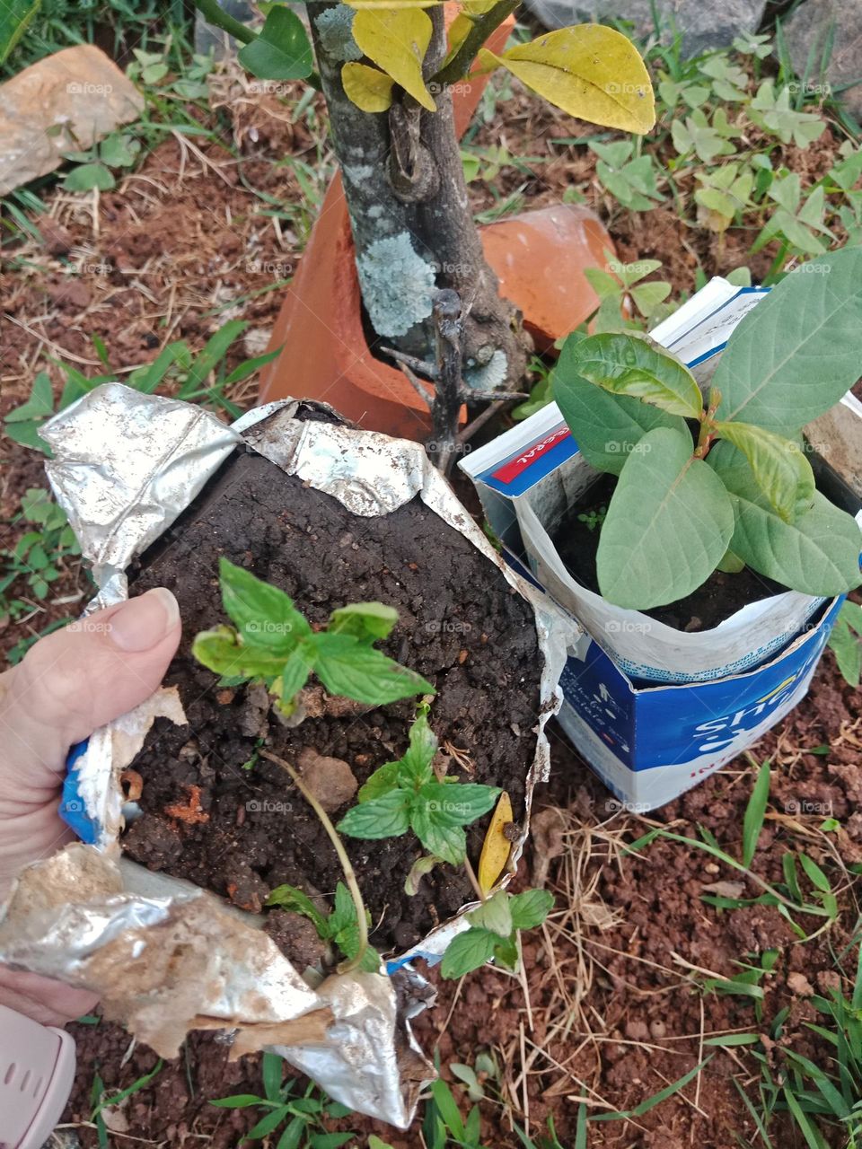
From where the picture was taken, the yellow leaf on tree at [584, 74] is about 391 mm away.
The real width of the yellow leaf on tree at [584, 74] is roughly 30 mm.
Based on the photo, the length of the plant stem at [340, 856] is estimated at 71 mm.
